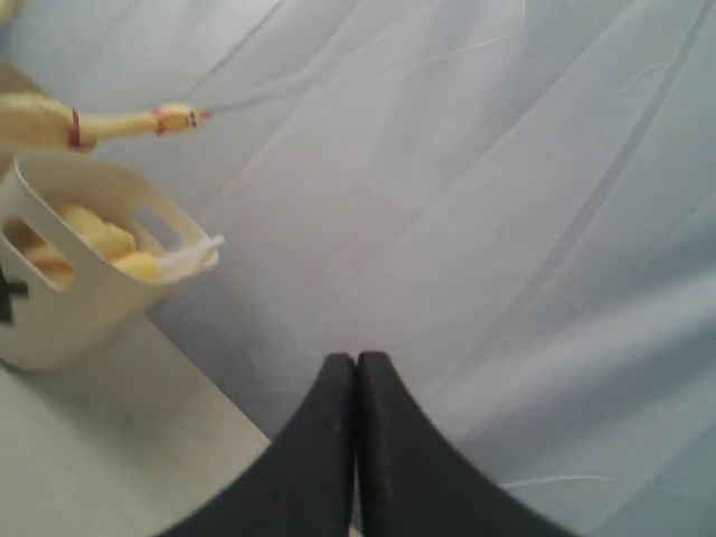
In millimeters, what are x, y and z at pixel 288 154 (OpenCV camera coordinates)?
(-102, -135, 825)

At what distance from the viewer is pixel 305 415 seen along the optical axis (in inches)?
3.50

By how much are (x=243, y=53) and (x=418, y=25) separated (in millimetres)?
260

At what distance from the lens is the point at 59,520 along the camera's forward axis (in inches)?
16.65

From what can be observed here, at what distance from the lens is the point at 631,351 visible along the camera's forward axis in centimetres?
78.6

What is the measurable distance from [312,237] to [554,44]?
1.416 feet

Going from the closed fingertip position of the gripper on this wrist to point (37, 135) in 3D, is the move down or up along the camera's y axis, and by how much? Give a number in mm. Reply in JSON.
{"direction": "up", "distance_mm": 152}

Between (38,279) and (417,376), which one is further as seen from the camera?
(417,376)

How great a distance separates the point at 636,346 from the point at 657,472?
19.0cm

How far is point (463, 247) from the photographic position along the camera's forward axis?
80.0cm

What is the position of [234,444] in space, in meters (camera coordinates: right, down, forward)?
(-0.150, 0.246, 0.683)

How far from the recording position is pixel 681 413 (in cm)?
78.6

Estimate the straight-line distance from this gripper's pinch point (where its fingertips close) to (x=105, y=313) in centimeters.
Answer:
44.1

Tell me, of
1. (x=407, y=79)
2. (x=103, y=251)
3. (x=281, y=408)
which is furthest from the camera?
(x=281, y=408)

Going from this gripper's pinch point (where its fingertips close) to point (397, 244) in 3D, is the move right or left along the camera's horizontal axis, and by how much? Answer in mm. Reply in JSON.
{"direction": "right", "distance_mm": 62}

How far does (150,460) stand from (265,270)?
0.35 m

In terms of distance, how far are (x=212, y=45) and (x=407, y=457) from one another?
84.7 centimetres

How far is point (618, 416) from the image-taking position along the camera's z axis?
0.80 metres

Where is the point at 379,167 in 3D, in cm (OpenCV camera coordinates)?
(3.5, -11.4, 80.5)

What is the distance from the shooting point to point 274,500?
66mm

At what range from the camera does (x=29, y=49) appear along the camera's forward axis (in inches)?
35.09

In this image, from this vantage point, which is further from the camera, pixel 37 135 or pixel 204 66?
pixel 204 66

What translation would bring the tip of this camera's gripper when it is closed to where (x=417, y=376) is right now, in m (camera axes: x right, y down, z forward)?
(0.093, 0.166, 0.711)

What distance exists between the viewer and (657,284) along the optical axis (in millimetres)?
769

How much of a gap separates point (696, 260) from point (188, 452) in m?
0.69

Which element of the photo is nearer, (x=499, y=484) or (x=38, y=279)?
(x=38, y=279)

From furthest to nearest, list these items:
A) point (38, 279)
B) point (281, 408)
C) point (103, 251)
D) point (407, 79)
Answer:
point (281, 408), point (407, 79), point (103, 251), point (38, 279)
